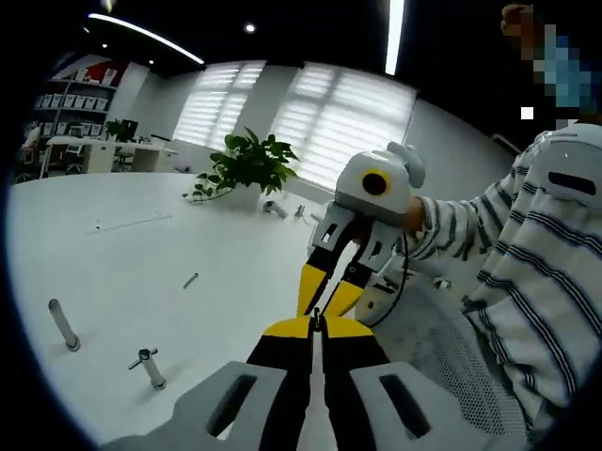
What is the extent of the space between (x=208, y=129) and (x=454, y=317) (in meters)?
3.822

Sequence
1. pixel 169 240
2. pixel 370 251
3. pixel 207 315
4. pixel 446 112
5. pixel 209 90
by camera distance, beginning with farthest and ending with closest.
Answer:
pixel 209 90, pixel 446 112, pixel 169 240, pixel 207 315, pixel 370 251

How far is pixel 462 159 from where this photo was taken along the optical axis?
1910mm

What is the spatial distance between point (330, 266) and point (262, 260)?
0.349m

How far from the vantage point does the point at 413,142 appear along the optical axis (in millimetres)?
2065

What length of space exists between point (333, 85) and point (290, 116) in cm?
76.7

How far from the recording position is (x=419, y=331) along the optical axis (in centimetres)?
25.8

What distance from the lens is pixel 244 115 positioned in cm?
257.7

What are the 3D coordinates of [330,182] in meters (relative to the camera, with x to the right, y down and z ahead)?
(0.208, -0.593, 2.457)

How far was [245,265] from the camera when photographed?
43.1 cm

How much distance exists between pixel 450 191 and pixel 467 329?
8.009 feet

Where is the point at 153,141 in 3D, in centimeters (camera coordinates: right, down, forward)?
(-291.3, -160.8, 246.5)

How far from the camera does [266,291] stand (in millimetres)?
369

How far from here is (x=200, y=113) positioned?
9.256 feet

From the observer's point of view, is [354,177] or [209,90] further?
[209,90]

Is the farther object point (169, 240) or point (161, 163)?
point (161, 163)

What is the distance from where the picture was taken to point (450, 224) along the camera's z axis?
0.873 feet

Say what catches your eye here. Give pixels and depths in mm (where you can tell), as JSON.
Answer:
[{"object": "potted plant", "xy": [247, 164], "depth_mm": 777}, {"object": "loose cotter pin", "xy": [190, 279], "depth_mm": 301}, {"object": "bare upright pin", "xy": [64, 323]}]
